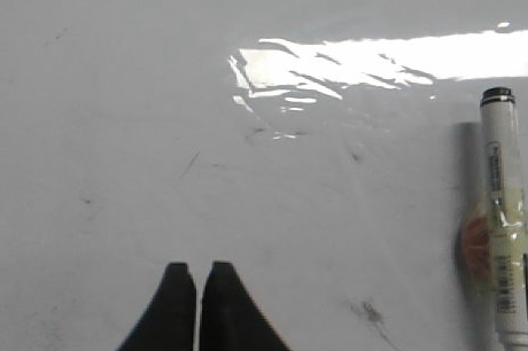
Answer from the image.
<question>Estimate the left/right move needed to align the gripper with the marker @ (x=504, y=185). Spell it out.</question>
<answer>Right fourteen centimetres.</answer>
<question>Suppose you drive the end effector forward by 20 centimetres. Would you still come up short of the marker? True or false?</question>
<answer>False.</answer>
